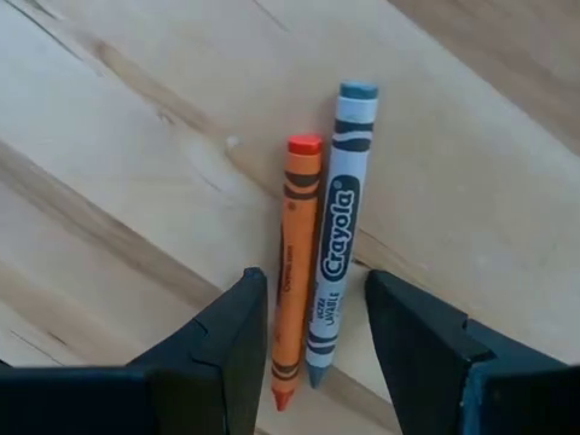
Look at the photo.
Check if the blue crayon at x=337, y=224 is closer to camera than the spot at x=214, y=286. Yep.
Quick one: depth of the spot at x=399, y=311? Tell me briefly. About 0.083 m.
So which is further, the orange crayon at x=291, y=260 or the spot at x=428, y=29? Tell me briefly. The orange crayon at x=291, y=260 is the more distant one.
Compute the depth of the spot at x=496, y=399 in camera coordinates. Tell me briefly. The depth is 0.053 m.
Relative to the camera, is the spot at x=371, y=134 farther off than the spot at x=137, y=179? Nope.
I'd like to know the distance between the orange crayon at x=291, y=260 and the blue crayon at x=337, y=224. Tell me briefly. Somewhere around 0.016 m.
